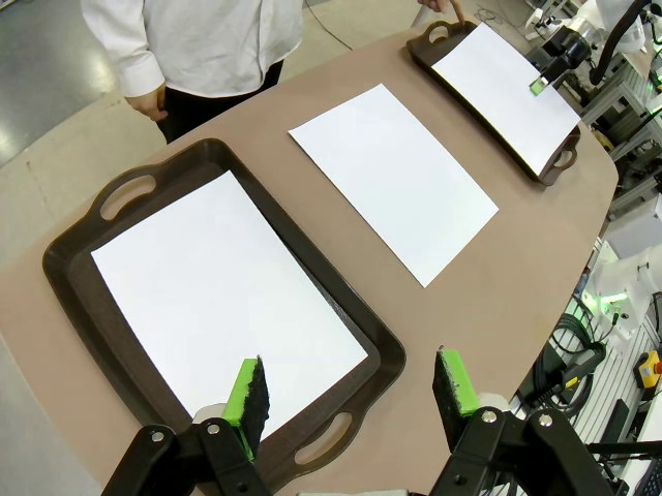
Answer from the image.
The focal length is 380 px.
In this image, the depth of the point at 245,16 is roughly 529 millimetres.
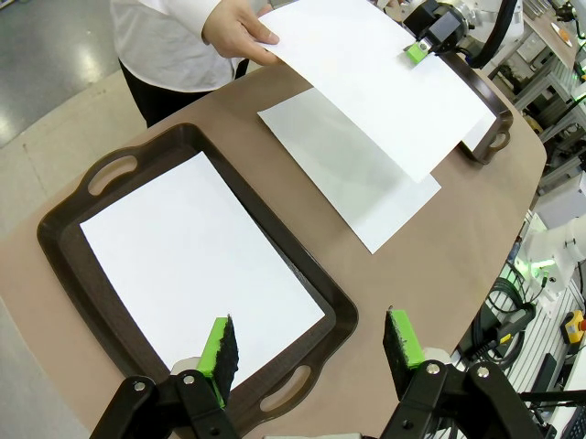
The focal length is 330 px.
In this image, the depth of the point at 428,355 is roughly 107 millimetres.
